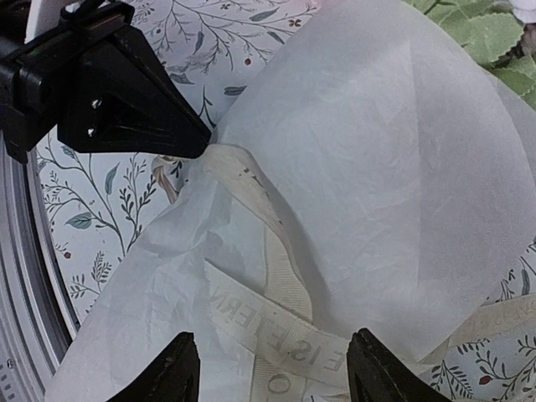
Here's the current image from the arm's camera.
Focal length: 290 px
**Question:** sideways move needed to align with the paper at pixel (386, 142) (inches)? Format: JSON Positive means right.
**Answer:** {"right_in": 1.8}

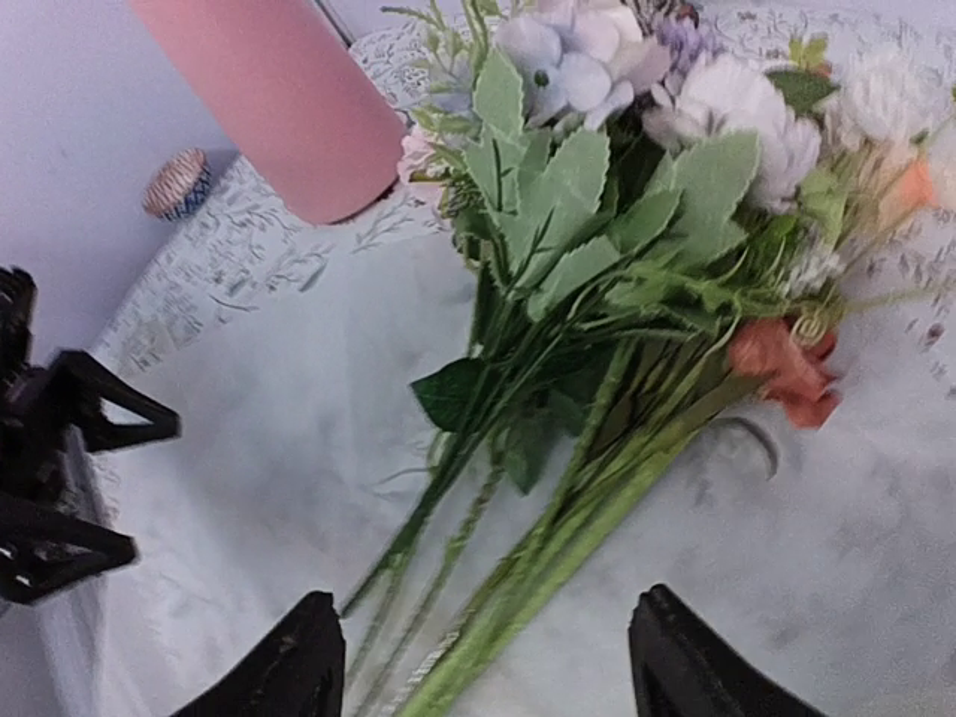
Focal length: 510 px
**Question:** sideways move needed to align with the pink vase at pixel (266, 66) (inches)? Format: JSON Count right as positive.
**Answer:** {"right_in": -5.6}

